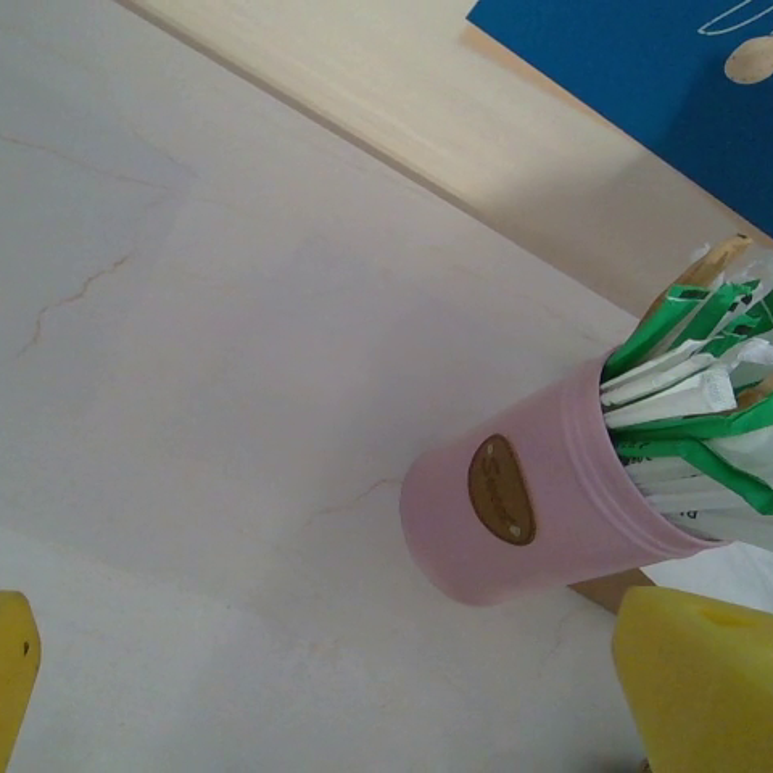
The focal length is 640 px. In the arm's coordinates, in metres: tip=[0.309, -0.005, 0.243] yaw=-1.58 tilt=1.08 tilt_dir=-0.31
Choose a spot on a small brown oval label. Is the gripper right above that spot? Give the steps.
Small brown oval label: at (501, 503)
Spot straight below the gripper: (64, 717)
Offset right in the image ~ 0.182 m
Offset up in the image ~ 0.098 m
Image right, in the arm's axes = (cos(yaw), sin(yaw)) = (cos(-1.58), sin(-1.58)) = (-0.009, -1.000)
Image up, in the arm's axes = (-sin(yaw), cos(yaw)) = (1.000, -0.009)
Move = offset right * image right + offset up * image up = 0.182 * (-0.009, -1.000) + 0.098 * (1.000, -0.009) = (0.096, -0.183) m
Target = tip + move = (0.309, -0.005) + (0.096, -0.183) = (0.405, -0.188) m
Distance to move = sqrt(0.096**2 + (-0.183)**2) = 0.207 m
Lined up (within 0.02 m)? 0.207 >= 0.02, so no
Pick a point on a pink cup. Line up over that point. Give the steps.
Pink cup: at (495, 538)
Spot straight below the gripper: (64, 717)
Offset right in the image ~ 0.189 m
Offset up in the image ~ 0.085 m
Image right, in the arm's axes = (cos(yaw), sin(yaw)) = (cos(-1.58), sin(-1.58)) = (-0.009, -1.000)
Image up, in the arm's axes = (-sin(yaw), cos(yaw)) = (1.000, -0.009)
Move = offset right * image right + offset up * image up = 0.189 * (-0.009, -1.000) + 0.085 * (1.000, -0.009) = (0.083, -0.190) m
Target = tip + move = (0.309, -0.005) + (0.083, -0.190) = (0.392, -0.195) m
Distance to move = sqrt(0.083**2 + (-0.190)**2) = 0.207 m
Lined up before moving (within 0.02 m)? 0.207 >= 0.02, so no
